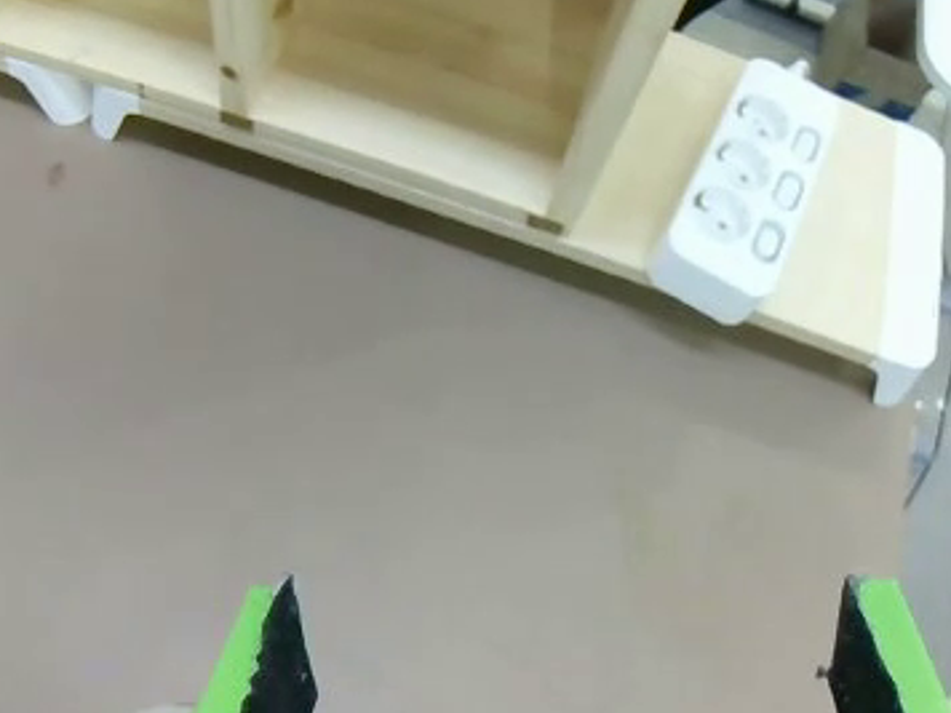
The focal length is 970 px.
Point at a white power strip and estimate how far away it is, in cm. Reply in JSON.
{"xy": [719, 257], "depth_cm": 53.1}
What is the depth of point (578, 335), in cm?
59.8
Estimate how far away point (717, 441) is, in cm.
59.1
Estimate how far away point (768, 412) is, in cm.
60.7
